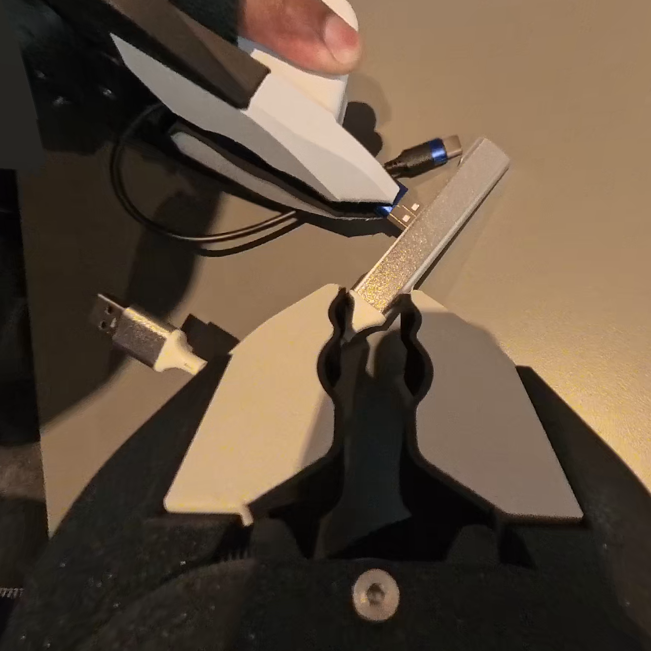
Depth estimate for pixel x=97, y=286, please. Measure in millimetres. Answer in JSON.
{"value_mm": 229}
Which would the camera see as farther away: pixel x=638, y=331 or pixel x=325, y=535? Answer in JSON.
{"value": "pixel x=325, y=535"}
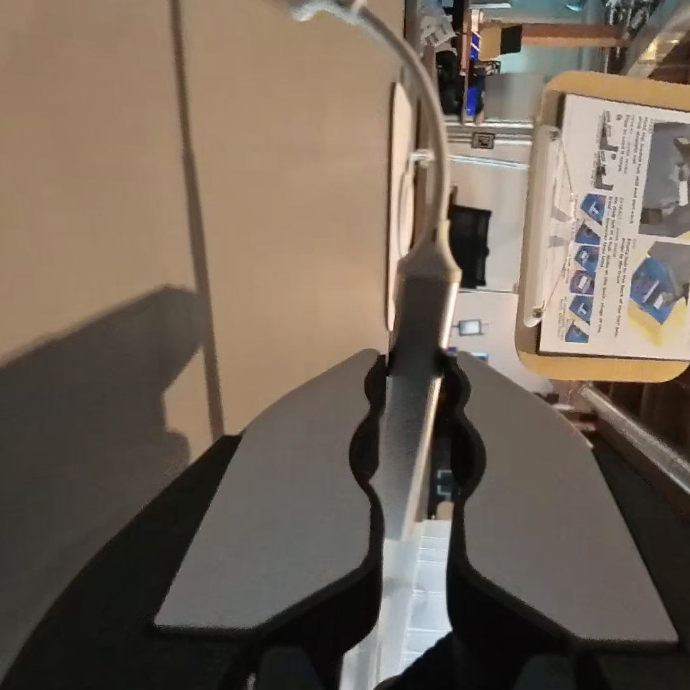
Depth estimate for pixel x=172, y=320, please. Measure in millimetres. Answer in JSON.
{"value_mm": 134}
Which would the camera see as farther away: pixel x=204, y=525 or pixel x=145, y=20? Answer in JSON.
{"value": "pixel x=145, y=20"}
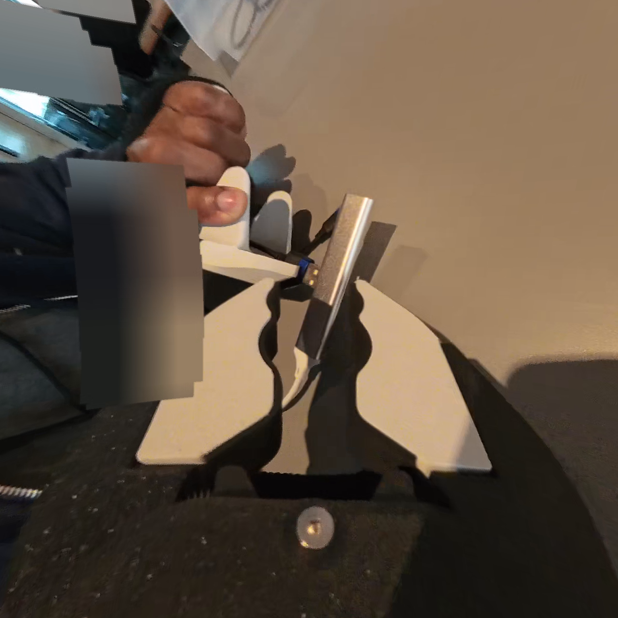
Depth estimate for pixel x=57, y=276, please. Measure in millimetres. Answer in JSON.
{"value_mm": 328}
Which would the camera see as farther away: pixel x=528, y=204 or pixel x=138, y=76? Answer in JSON.
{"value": "pixel x=138, y=76"}
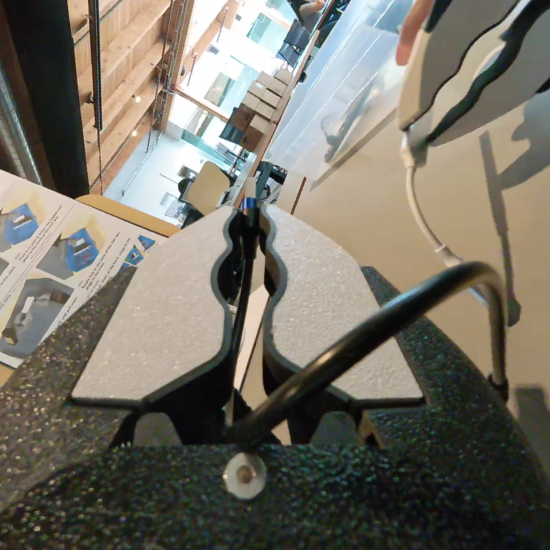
Depth estimate for pixel x=6, y=234, please. Measure in millimetres. Answer in JSON.
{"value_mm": 561}
Which would the camera see as farther away: pixel x=394, y=221 or pixel x=4, y=212? Answer in JSON.
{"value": "pixel x=4, y=212"}
